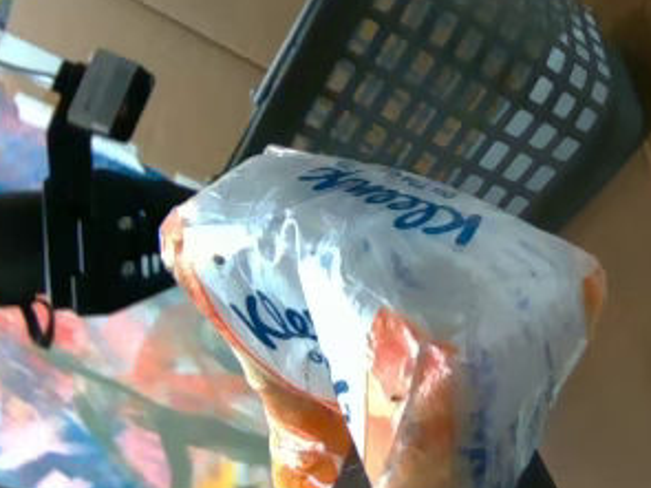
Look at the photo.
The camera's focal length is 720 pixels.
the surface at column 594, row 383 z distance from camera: 18.3 inches
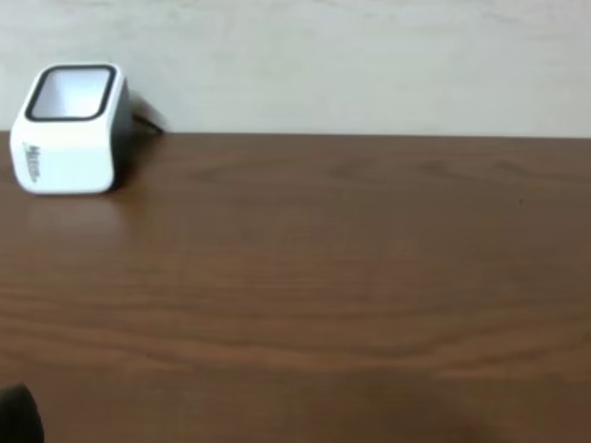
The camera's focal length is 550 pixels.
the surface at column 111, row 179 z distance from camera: 19.4 inches
